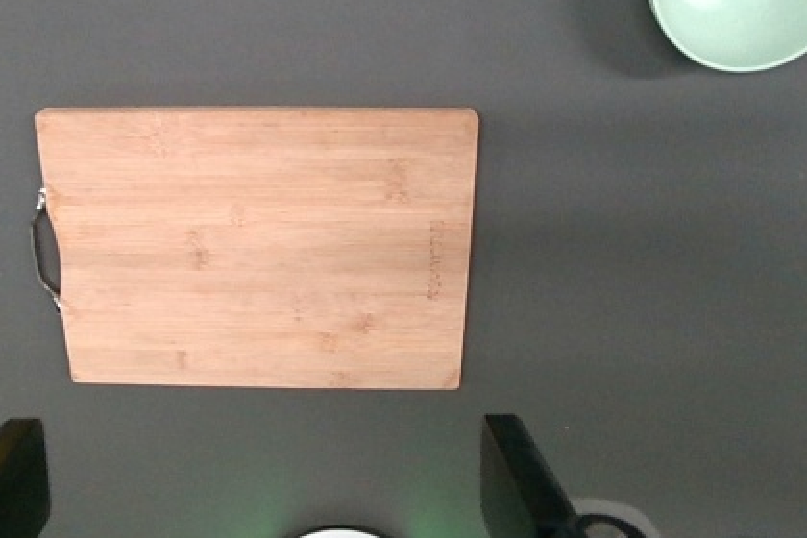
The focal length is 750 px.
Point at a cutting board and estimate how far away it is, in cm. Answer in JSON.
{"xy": [260, 246], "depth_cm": 58.5}
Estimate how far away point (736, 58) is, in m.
0.49
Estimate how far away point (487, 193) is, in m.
0.58
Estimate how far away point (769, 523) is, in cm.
67.0
